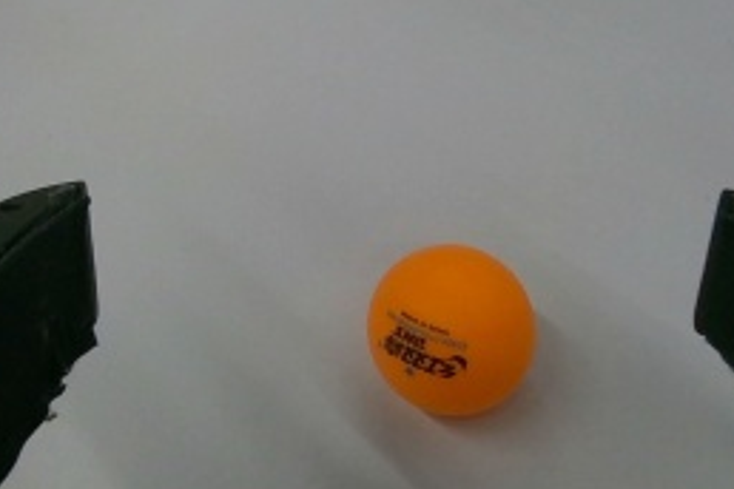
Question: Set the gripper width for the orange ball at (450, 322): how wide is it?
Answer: around 38 mm

